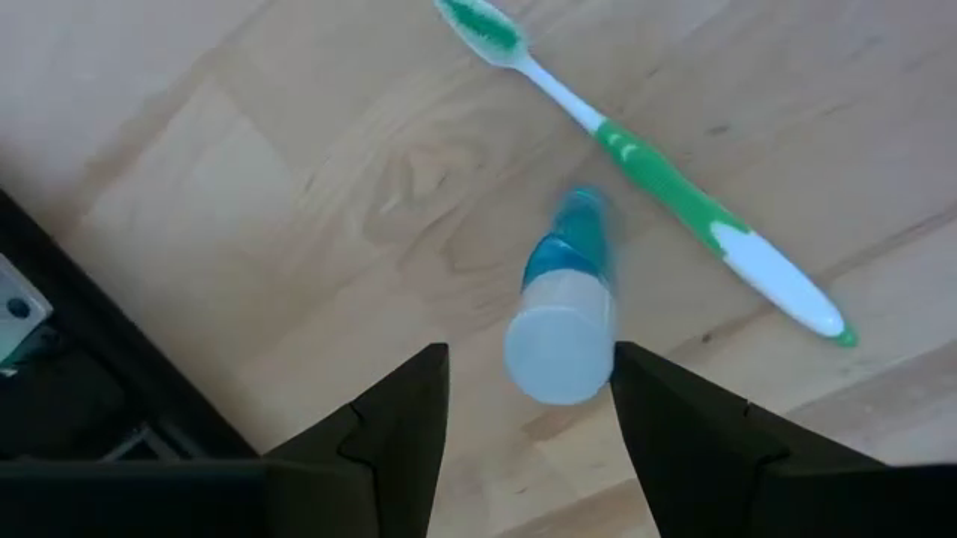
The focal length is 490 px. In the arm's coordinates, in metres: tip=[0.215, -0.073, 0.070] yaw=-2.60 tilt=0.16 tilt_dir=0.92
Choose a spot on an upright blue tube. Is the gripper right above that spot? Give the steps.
Upright blue tube: at (567, 320)
Where the gripper would land: (527, 358)
Gap right in the image ≈ 0.008 m
Gap up in the image ≈ 0.016 m
Image right, in the arm's axes = (cos(yaw), sin(yaw)) = (cos(-2.60), sin(-2.60)) = (-0.857, -0.516)
Image up, in the arm's axes = (-sin(yaw), cos(yaw)) = (0.516, -0.857)
Move = gap right * image right + gap up * image up = 0.008 * (-0.857, -0.516) + 0.016 * (0.516, -0.857) = (0.001, -0.018) m
New position = tip + move = (0.215, -0.073) + (0.001, -0.018) = (0.216, -0.091) m
Length of the move = sqrt(0.001^2 + (-0.018)^2) = 0.018 m
Lined up (within 0.02 m)? 0.018 < 0.02, so yes
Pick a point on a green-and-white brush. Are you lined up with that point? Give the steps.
Green-and-white brush: at (643, 172)
Where the gripper would land: (527, 358)
Gap right in the image ≈ 0.032 m
Gap up in the image ≈ 0.028 m
Image right, in the arm's axes = (cos(yaw), sin(yaw)) = (cos(-2.60), sin(-2.60)) = (-0.857, -0.516)
Image up, in the arm's axes = (-sin(yaw), cos(yaw)) = (0.516, -0.857)
Move = gap right * image right + gap up * image up = 0.032 * (-0.857, -0.516) + 0.028 * (0.516, -0.857) = (-0.013, -0.041) m
New position = tip + move = (0.215, -0.073) + (-0.013, -0.041) = (0.202, -0.114) m
Length of the move = sqrt((-0.013)^2 + (-0.041)^2) = 0.043 m
Lined up (within 0.02 m)? 0.043 >= 0.02, so no
